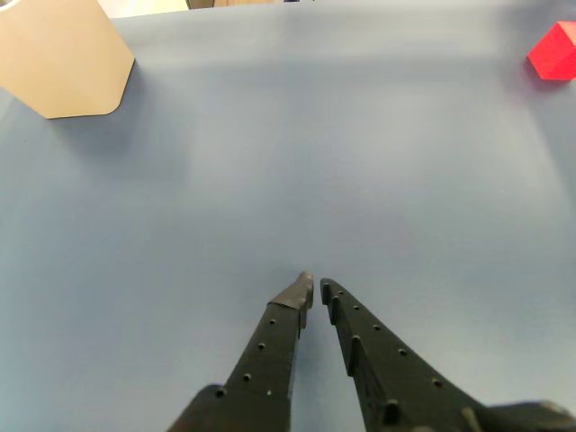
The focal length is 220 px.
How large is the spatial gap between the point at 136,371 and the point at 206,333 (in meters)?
0.05

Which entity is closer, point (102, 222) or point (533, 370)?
point (533, 370)

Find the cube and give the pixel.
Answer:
(555,53)

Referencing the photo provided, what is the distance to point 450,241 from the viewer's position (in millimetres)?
148

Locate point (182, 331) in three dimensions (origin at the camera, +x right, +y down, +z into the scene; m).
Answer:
(-0.064, 0.075, 0.143)

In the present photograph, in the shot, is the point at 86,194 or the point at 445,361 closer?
the point at 445,361

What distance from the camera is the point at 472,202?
156mm

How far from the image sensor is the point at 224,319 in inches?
5.64

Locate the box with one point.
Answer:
(63, 54)

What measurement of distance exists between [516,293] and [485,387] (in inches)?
2.30

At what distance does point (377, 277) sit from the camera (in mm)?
144

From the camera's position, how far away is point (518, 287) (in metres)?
0.14

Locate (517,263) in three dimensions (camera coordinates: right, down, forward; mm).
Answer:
(152, 30, 140)

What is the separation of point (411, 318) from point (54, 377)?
0.756 ft

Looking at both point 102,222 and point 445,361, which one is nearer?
point 445,361

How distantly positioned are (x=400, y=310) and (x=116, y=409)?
182 millimetres

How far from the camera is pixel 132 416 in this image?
5.09 inches

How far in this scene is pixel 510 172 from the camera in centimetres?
16.1

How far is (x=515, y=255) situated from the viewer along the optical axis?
0.465 feet
